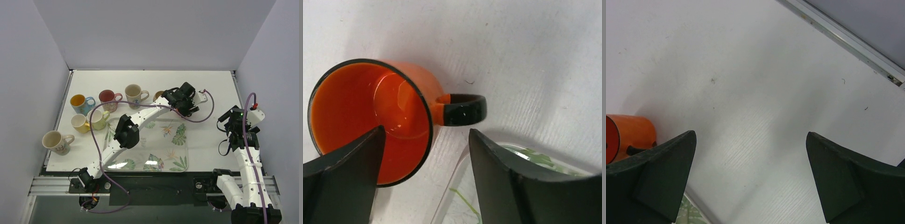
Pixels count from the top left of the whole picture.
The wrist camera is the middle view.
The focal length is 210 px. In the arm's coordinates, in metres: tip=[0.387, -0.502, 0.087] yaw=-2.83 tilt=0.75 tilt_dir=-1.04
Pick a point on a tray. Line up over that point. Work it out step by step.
Tray: pixel (460, 203)
Going straight down, the gripper lands at: (440, 115)
Gap right in the picture ≈ 0.023 m
Gap up in the picture ≈ -0.096 m
Picture right, in the arm's axes = (cos(yaw), sin(yaw)) = (cos(-2.83), sin(-2.83)) = (-0.952, -0.307)
Picture up, in the arm's axes = (-sin(yaw), cos(yaw)) = (0.307, -0.952)
Move = gap right × picture right + gap up × picture up = 0.023 × (-0.952, -0.307) + (-0.096) × (0.307, -0.952) = (-0.051, 0.084) m
New position = tip + move = (0.387, -0.502) + (-0.051, 0.084) = (0.336, -0.418) m
Length of the move = √((-0.051)² + 0.084²) = 0.098 m
Lined up before moving (within 0.02 m)? 0.098 ≥ 0.02, so no
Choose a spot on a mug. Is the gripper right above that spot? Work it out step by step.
Mug: pixel (354, 111)
Going straight down, the gripper lands at: (440, 115)
Gap right in the picture ≈ -0.067 m
Gap up in the picture ≈ 0.010 m
Picture right, in the arm's axes = (cos(yaw), sin(yaw)) = (cos(-2.83), sin(-2.83)) = (-0.952, -0.307)
Picture up, in the arm's axes = (-sin(yaw), cos(yaw)) = (0.307, -0.952)
Move = gap right × picture right + gap up × picture up = -0.067 × (-0.952, -0.307) + 0.010 × (0.307, -0.952) = (0.067, 0.011) m
New position = tip + move = (0.387, -0.502) + (0.067, 0.011) = (0.454, -0.491) m
Length of the move = √(0.067² + 0.011²) = 0.068 m
Lined up (within 0.02 m)? 0.068 ≥ 0.02, so no
